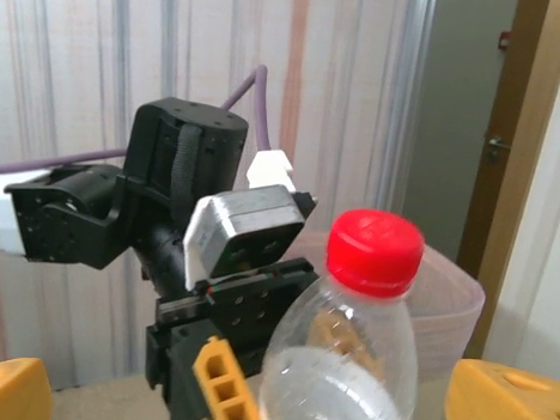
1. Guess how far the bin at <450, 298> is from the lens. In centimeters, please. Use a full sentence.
The distance from the camera to the bin at <450, 298> is 66.0 centimeters.
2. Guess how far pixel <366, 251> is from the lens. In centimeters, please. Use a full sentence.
The distance from the camera to pixel <366, 251> is 15.5 centimeters.
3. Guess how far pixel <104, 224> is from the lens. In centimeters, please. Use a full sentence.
The distance from the camera to pixel <104, 224> is 30.0 centimeters.
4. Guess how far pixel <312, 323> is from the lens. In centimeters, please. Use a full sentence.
The distance from the camera to pixel <312, 323> is 17.2 centimeters.
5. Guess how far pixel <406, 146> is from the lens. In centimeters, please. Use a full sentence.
The distance from the camera to pixel <406, 146> is 98.0 centimeters.
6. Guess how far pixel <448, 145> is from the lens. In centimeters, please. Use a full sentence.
The distance from the camera to pixel <448, 145> is 264.9 centimeters.
